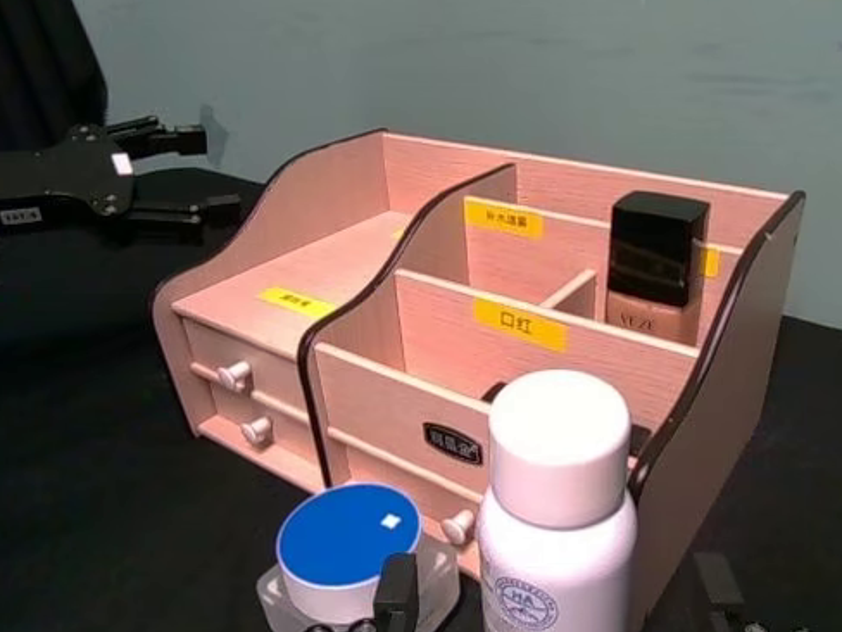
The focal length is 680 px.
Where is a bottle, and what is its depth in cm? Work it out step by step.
Pixel: (554, 584)
Endpoints: (478, 544), (635, 544)
Apparent span = 635 - 478 = 157 px
Actual span ≈ 4.1 cm
Depth = focal length · actual span / apparent span = 680 · 4.1 / 157 = 17.8 cm
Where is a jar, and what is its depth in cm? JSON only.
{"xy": [347, 555], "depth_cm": 24.5}
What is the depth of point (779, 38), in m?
0.444
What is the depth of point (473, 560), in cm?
30.5
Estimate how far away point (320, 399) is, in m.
0.317
